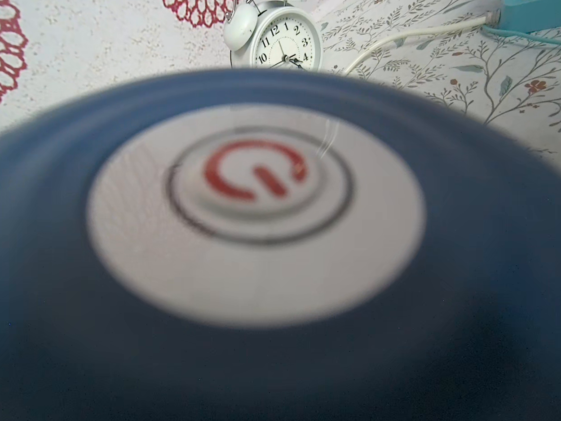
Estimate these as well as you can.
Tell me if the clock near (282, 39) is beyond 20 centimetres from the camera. yep
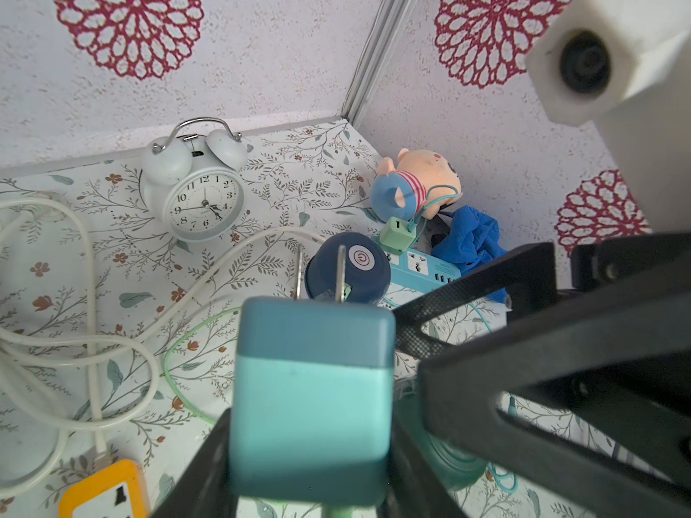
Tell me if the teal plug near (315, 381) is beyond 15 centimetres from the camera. nope
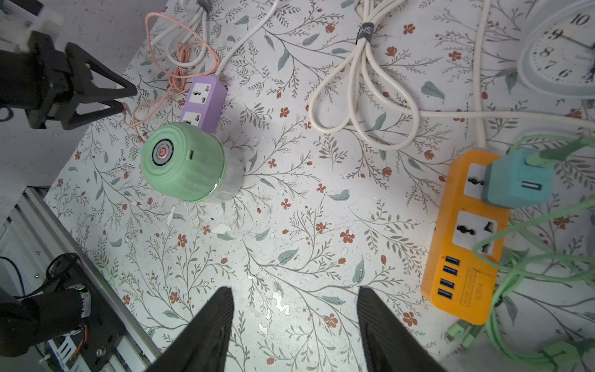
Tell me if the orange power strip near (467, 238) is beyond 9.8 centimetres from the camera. yep
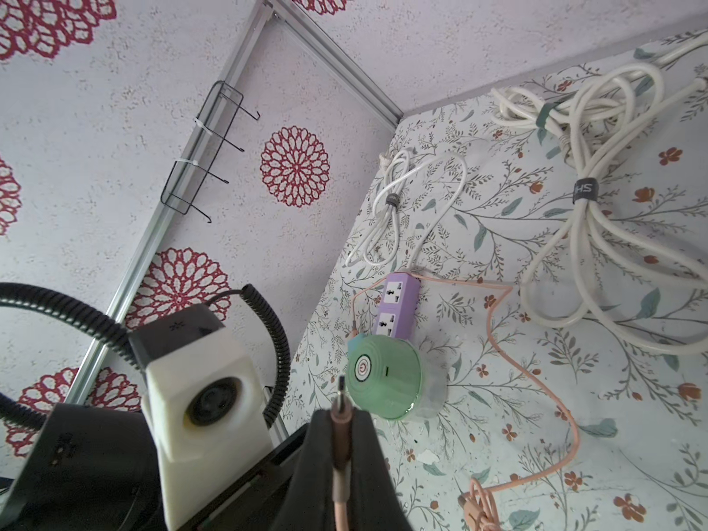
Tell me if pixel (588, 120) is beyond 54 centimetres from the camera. nope
